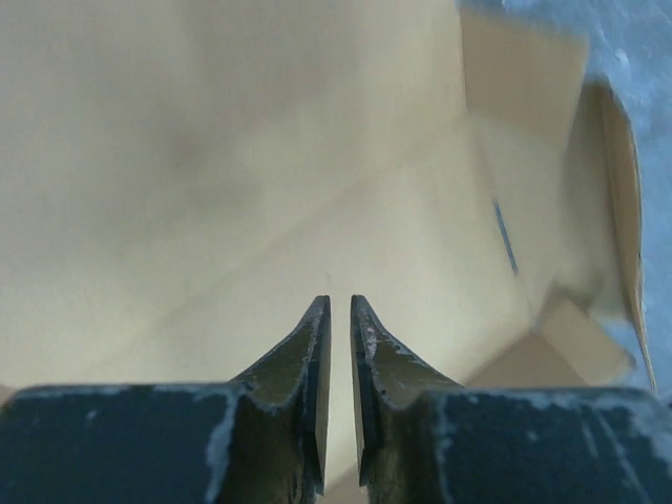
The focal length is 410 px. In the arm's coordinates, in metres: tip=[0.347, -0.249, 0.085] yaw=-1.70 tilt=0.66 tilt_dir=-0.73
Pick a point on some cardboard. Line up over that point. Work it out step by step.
Cardboard: pixel (416, 156)
Going straight down, the gripper lands at: (282, 248)
Offset right in the image ≈ 0.074 m
Offset up in the image ≈ 0.042 m
Image right, in the arm's axes = (cos(yaw), sin(yaw)) = (cos(-1.70), sin(-1.70)) = (-0.129, -0.992)
Image up, in the arm's axes = (-sin(yaw), cos(yaw)) = (0.992, -0.129)
Move = offset right × image right + offset up × image up = 0.074 × (-0.129, -0.992) + 0.042 × (0.992, -0.129) = (0.032, -0.079) m
New position = tip + move = (0.347, -0.249) + (0.032, -0.079) = (0.379, -0.328) m
Length of the move = √(0.032² + (-0.079)²) = 0.085 m
Lined up already (within 0.02 m)? 0.085 ≥ 0.02, so no
